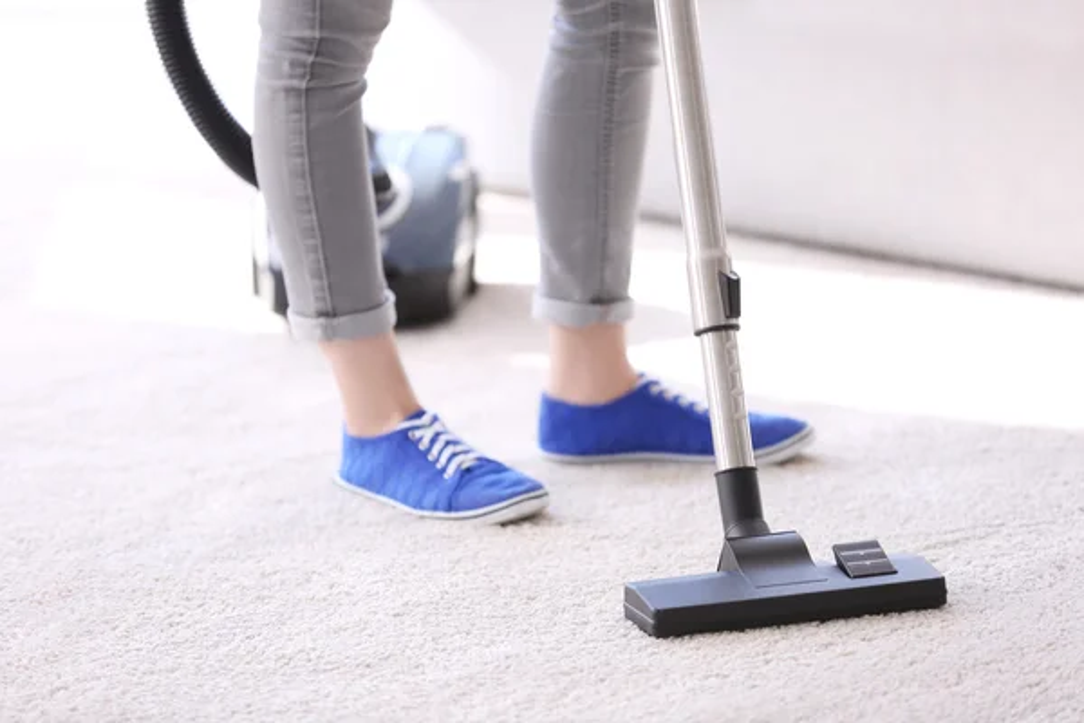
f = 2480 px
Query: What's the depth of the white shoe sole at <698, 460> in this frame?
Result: Somewhere near 95.0 inches.
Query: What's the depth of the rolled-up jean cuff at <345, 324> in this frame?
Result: Somewhere near 88.4 inches.
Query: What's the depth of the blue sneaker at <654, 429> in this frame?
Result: Somewhere near 95.0 inches.
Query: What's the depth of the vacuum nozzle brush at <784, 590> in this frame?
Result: Somewhere near 78.2 inches.
